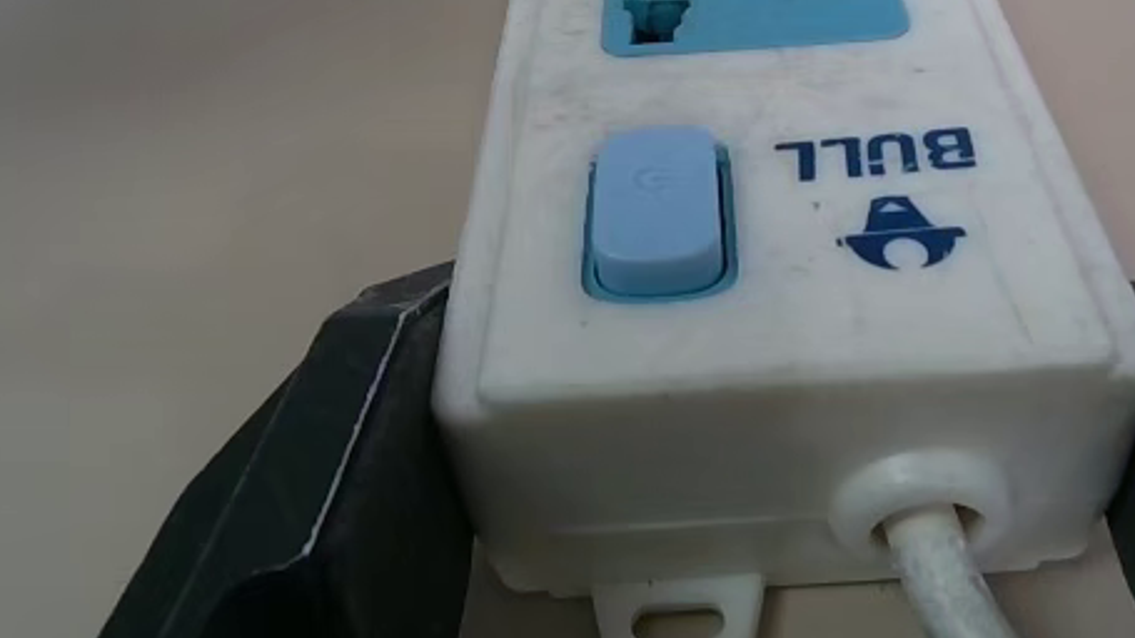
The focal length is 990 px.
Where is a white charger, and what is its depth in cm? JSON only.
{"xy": [794, 315], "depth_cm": 7.4}
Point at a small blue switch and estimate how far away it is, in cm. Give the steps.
Pixel: (654, 240)
Endpoints: (592, 213), (719, 213)
Span in pixels = 719 − 592 = 127 px
Actual span ≈ 1.0 cm
Depth = focal length × actual span / span in pixels = 990 × 1.0 / 127 = 7.8 cm
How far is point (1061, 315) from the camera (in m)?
0.074
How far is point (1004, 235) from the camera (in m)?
0.079
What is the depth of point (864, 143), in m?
0.088
